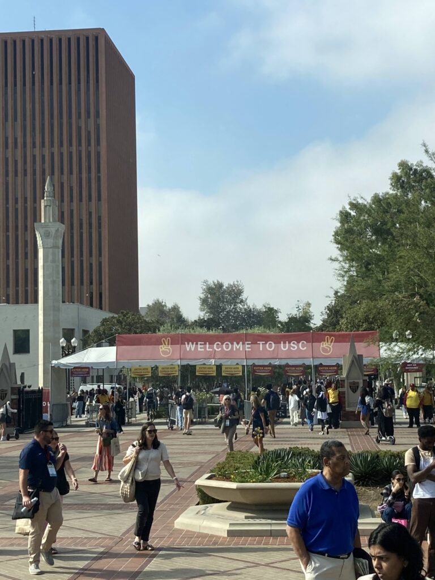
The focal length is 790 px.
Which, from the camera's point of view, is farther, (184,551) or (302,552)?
(184,551)

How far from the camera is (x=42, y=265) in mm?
42656

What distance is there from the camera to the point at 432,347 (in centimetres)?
1928

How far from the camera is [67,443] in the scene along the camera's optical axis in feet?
84.0

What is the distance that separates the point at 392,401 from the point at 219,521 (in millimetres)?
17310

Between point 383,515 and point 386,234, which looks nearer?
point 383,515

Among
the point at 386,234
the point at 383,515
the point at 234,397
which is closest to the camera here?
the point at 383,515

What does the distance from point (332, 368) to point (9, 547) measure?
2494cm

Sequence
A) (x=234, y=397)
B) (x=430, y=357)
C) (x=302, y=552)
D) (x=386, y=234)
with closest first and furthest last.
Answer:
1. (x=302, y=552)
2. (x=430, y=357)
3. (x=234, y=397)
4. (x=386, y=234)

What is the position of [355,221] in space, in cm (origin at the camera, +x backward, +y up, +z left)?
(-4847, 420, -845)

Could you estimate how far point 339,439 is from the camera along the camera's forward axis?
23906 millimetres

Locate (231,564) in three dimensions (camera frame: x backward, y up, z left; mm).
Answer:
(-8531, -2953, -149)

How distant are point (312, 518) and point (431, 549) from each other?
2972 mm

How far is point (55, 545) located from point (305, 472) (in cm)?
352

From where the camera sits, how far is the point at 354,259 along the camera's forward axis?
4403 centimetres

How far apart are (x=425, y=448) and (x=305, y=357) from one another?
2564 cm

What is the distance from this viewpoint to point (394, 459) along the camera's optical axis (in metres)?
13.0

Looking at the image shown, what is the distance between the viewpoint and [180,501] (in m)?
13.1

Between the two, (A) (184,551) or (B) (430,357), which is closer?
(A) (184,551)

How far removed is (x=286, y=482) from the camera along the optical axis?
10.7m

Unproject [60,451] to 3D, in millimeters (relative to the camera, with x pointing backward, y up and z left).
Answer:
(-9789, -1993, 1937)

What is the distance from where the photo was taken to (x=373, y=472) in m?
12.7

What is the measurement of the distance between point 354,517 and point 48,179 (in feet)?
147
